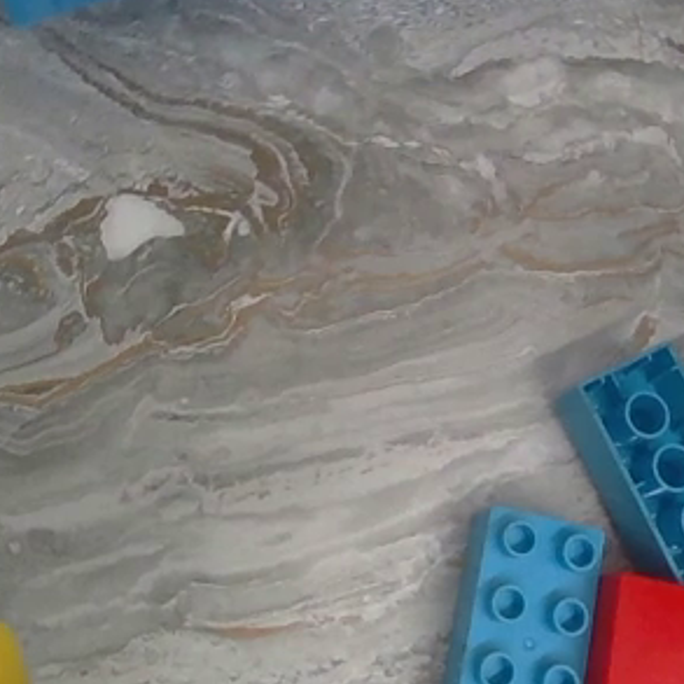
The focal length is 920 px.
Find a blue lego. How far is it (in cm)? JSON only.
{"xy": [517, 650], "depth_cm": 22.5}
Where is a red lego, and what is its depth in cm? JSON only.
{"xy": [664, 633], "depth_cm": 22.2}
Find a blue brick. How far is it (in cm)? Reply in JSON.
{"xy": [657, 463], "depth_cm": 25.6}
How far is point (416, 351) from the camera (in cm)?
26.2
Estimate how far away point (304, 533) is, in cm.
23.9
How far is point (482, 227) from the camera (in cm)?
27.9
